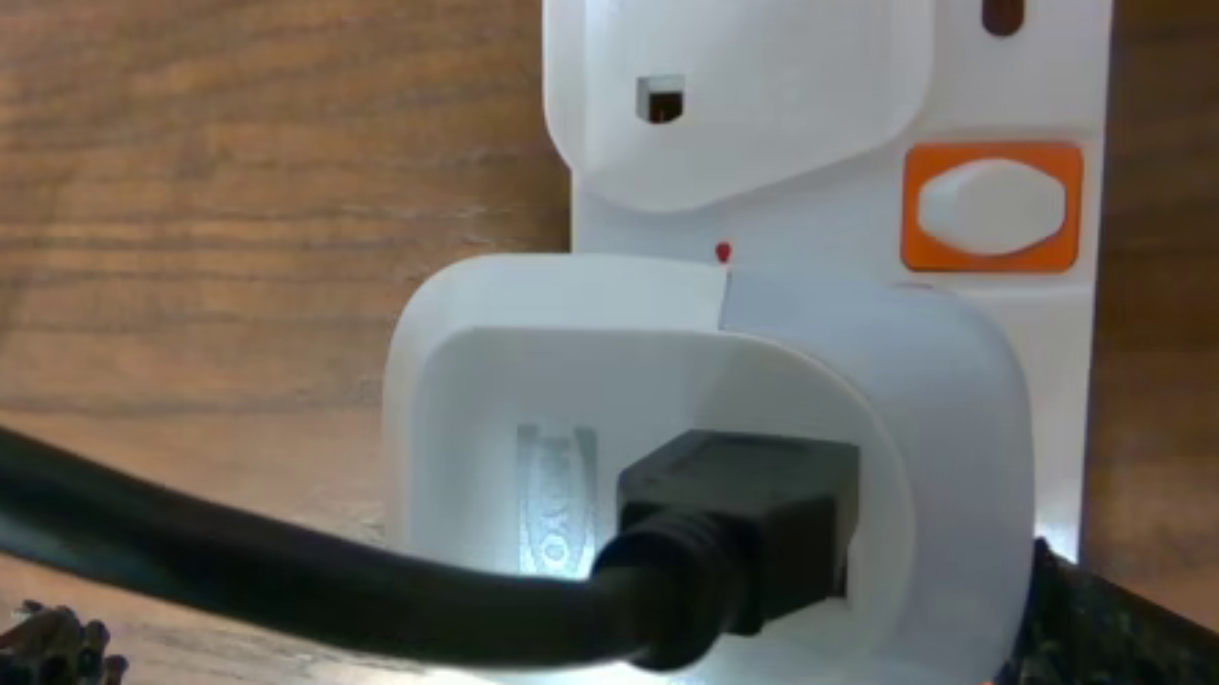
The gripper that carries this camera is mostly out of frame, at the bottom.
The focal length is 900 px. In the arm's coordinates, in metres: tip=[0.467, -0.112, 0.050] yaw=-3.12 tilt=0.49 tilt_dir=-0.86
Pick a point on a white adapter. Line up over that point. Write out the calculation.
White adapter: at (826, 9)
Spot straight below the gripper: (626, 517)
Error right in the image ≈ 0.030 m
Error up in the image ≈ 0.072 m
Image right, in the arm's axes = (cos(yaw), sin(yaw)) = (cos(-3.12), sin(-3.12)) = (-1.000, -0.022)
Image up, in the arm's axes = (-sin(yaw), cos(yaw)) = (0.022, -1.000)
Move = error right × image right + error up × image up = 0.030 × (-1.000, -0.022) + 0.072 × (0.022, -1.000) = (-0.028, -0.073) m
Target = tip + move = (0.467, -0.112) + (-0.028, -0.073) = (0.439, -0.185) m
Length of the move = √((-0.028)² + (-0.073)²) = 0.078 m
Lined up already (within 0.02 m)? 0.078 ≥ 0.02, so no
